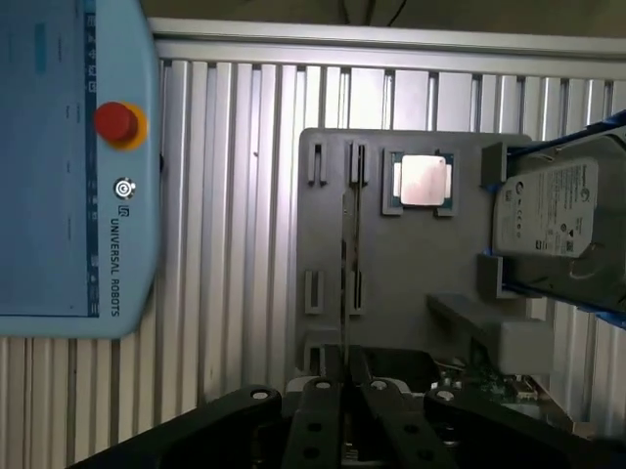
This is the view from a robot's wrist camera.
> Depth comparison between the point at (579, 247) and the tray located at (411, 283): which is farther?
the tray located at (411, 283)
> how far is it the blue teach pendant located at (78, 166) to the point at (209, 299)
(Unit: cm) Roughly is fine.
15cm
